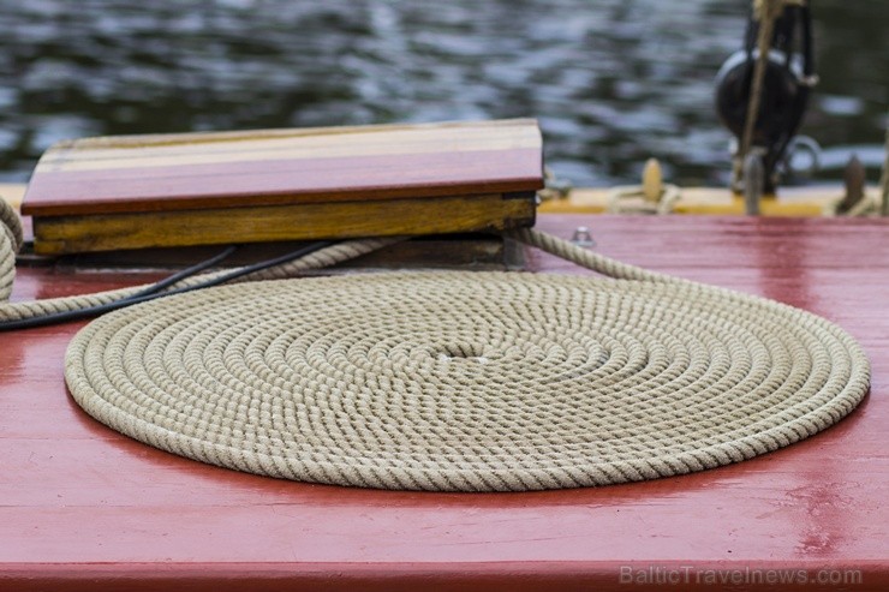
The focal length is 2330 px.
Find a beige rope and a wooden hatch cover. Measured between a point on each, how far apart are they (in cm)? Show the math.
Beige rope: pixel (467, 374), depth ≈ 186.8 cm
Wooden hatch cover: pixel (285, 184), depth ≈ 225.3 cm
Offset across the image ≈ 24.3 cm
Depth offset = 225.3 - 186.8 = 38.5 cm
Total distance = √(offset across the image² + depth offset²) = √(24.3² + 38.5²) = 45.5 cm
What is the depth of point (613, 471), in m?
1.695
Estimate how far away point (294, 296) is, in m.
2.090
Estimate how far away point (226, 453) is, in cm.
172.5
